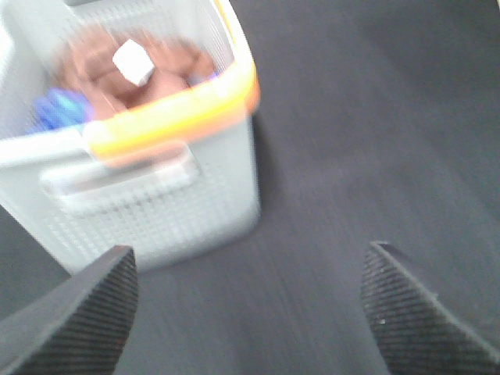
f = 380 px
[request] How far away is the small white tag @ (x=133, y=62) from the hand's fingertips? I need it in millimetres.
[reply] 394 mm
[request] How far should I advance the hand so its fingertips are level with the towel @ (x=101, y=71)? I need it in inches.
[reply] 15.2 in
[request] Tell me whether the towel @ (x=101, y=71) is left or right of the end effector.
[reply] Left
